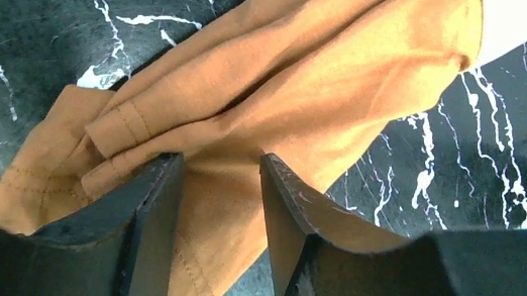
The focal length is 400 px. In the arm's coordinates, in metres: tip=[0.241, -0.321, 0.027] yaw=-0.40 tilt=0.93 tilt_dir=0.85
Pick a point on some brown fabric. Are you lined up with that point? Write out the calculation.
Brown fabric: pixel (351, 44)
Spot straight below the gripper: (219, 162)
Gap right in the picture ≈ 0.046 m
Gap up in the picture ≈ 0.045 m
Picture right, in the arm's axes = (cos(yaw), sin(yaw)) = (cos(-0.40), sin(-0.40)) = (0.921, -0.389)
Picture up, in the arm's axes = (-sin(yaw), cos(yaw)) = (0.389, 0.921)
Move = gap right × picture right + gap up × picture up = 0.046 × (0.921, -0.389) + 0.045 × (0.389, 0.921) = (0.060, 0.024) m
Goal = tip + move = (0.241, -0.321) + (0.060, 0.024) = (0.301, -0.297) m
Length of the move = √(0.060² + 0.024²) = 0.065 m
Lined up (within 0.02 m)? 0.065 ≥ 0.02, so no
